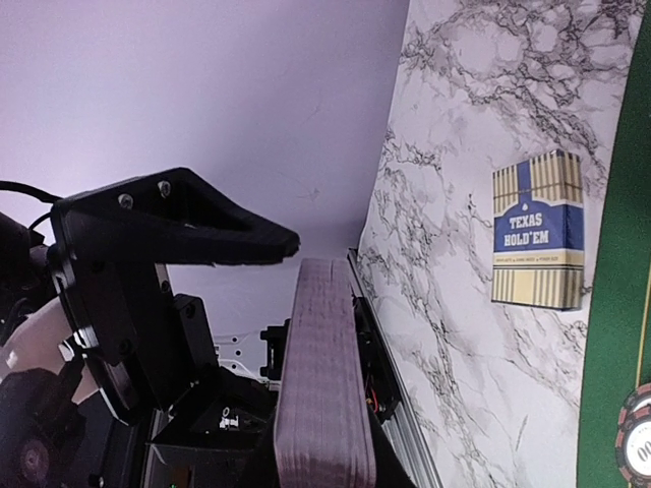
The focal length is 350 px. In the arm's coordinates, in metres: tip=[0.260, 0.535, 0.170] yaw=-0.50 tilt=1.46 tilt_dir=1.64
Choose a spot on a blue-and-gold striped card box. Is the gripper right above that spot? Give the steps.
Blue-and-gold striped card box: pixel (536, 192)
Where the gripper would land: (620, 374)
Gap right in the image ≈ -0.003 m
Gap up in the image ≈ 0.111 m
Image right, in the arm's axes = (cos(yaw), sin(yaw)) = (cos(-0.50), sin(-0.50)) = (0.878, -0.479)
Image up, in the arm's axes = (-sin(yaw), cos(yaw)) = (0.479, 0.878)
Move = gap right · image right + gap up · image up = -0.003 · (0.878, -0.479) + 0.111 · (0.479, 0.878) = (0.051, 0.099) m
Target = tip + move = (0.260, 0.535) + (0.051, 0.099) = (0.311, 0.634) m
Length of the move = √(0.051² + 0.099²) = 0.111 m
Lined up (within 0.02 m)? 0.111 ≥ 0.02, so no
